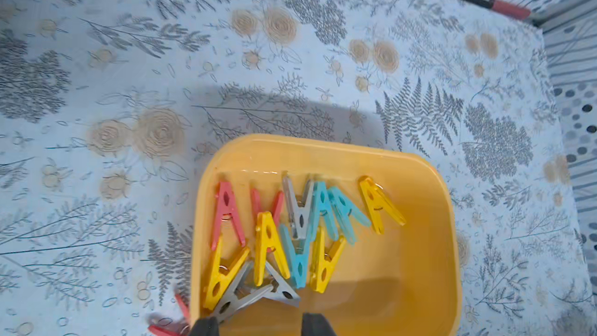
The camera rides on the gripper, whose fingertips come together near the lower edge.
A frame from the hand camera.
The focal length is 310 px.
### Left/right offset of the red clothespin at column 227, row 208 with respect to the end effector? No need to be exact. Answer in a sentence.
To line the gripper up with the red clothespin at column 227, row 208, it needs to move 2 cm to the left.

### In the approach direction, what's the distance between the fingertips and the red clothespin at column 227, row 208? No need to be exact. Answer in a sentence.
The along-axis distance from the fingertips to the red clothespin at column 227, row 208 works out to 16 cm.

### Distance of the yellow clothespin at column 379, row 204 from the gripper fingertips? No need to be exact. Reply in plain English.
Distance from the fingertips to the yellow clothespin at column 379, row 204: 27 cm.

